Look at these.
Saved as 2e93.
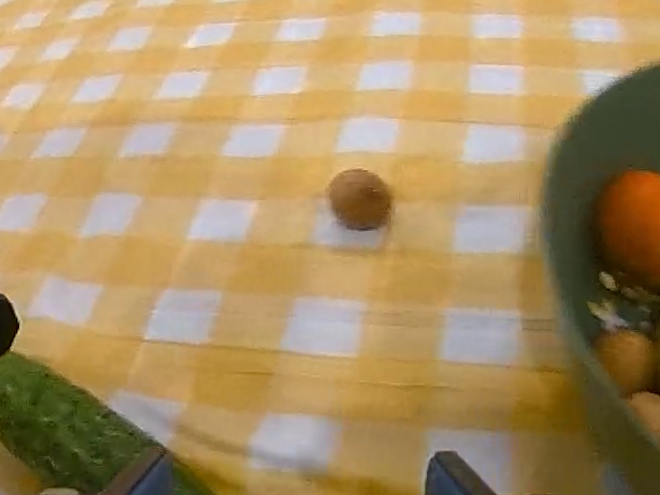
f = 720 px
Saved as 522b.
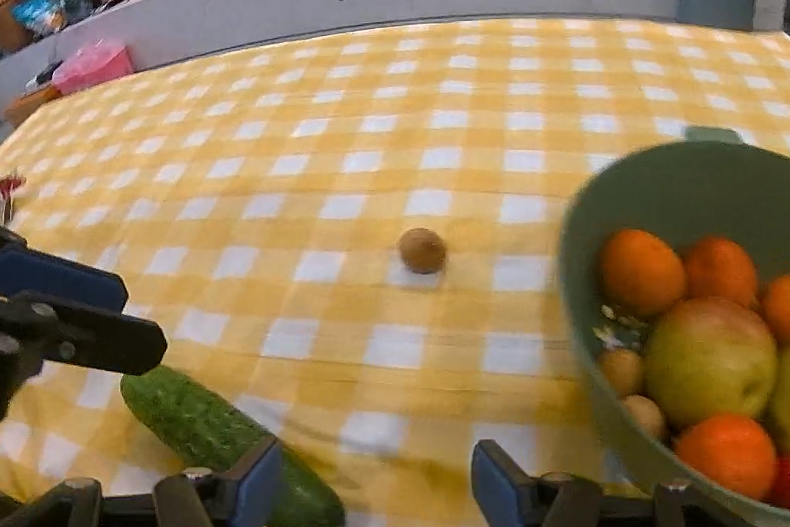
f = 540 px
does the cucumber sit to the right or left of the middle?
left

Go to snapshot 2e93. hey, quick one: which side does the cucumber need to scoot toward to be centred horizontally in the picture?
right

